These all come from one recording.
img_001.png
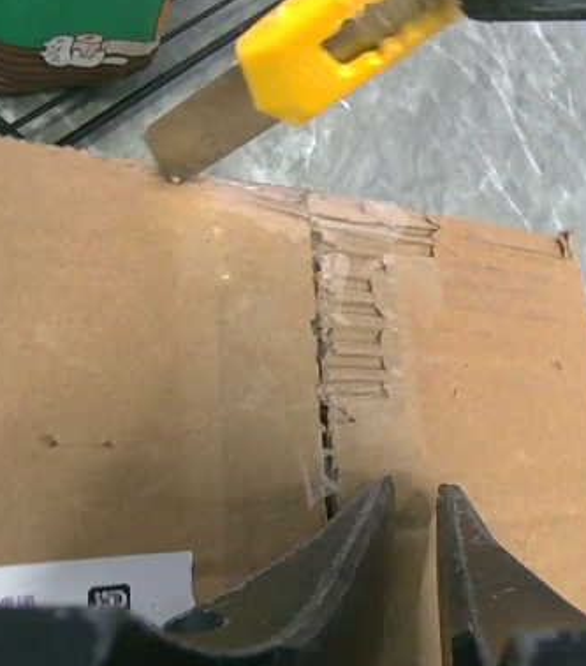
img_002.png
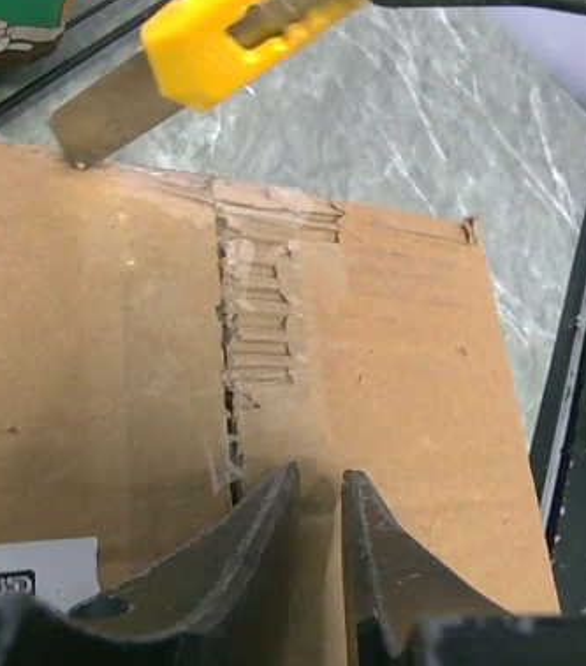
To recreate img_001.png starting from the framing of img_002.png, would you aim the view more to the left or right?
left

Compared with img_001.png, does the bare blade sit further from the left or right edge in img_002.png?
right

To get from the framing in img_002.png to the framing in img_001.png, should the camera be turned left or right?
left

